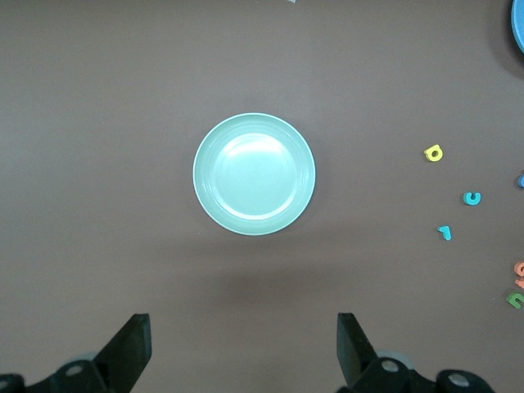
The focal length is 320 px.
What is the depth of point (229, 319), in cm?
56.1
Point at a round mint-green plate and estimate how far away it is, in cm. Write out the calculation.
Pixel: (254, 167)
Endpoints: (254, 113), (254, 235)
Span in pixels = 235 - 113 = 122 px
True span ≈ 19.6 cm
Distance from the camera = focal length × true span / span in pixels = 320 × 19.6 / 122 = 51.4 cm
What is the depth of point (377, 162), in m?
0.532
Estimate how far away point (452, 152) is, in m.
0.530
